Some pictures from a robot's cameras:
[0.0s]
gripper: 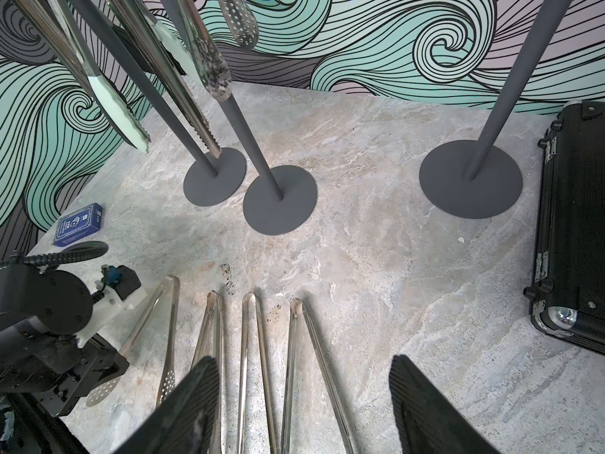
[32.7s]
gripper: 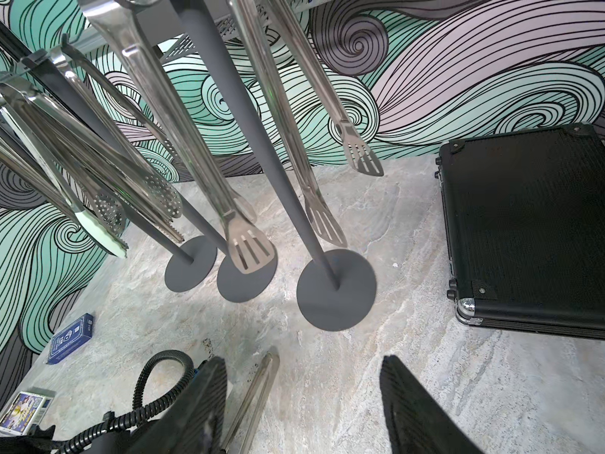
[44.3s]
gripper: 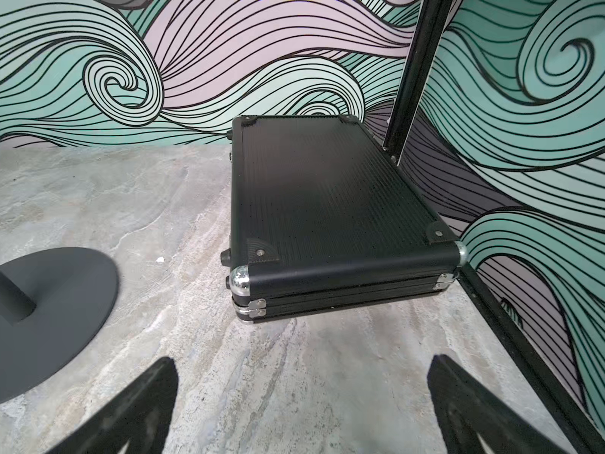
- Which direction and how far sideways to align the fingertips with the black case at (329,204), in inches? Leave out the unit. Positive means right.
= 1.2
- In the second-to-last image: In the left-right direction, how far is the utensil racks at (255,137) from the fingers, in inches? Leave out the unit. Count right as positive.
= -1.5
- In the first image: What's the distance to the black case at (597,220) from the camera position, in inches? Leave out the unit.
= 11.4
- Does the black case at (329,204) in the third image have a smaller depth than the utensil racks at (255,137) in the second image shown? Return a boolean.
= False
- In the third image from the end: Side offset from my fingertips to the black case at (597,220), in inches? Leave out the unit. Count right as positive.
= 13.4
